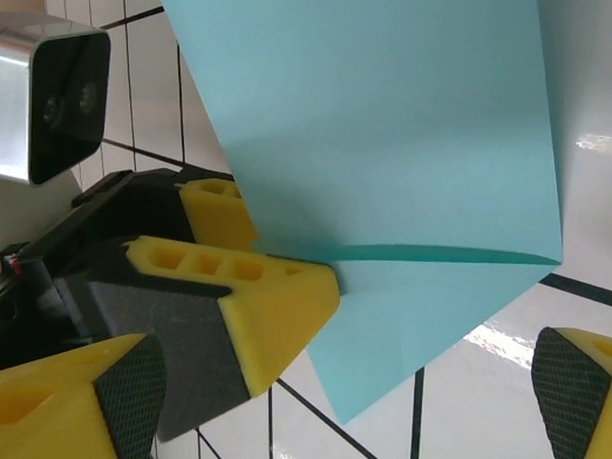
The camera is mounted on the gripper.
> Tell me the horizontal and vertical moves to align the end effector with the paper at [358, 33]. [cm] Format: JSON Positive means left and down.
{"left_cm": -0.3, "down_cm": -5.4}
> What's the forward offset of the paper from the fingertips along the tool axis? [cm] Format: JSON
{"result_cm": 5.3}
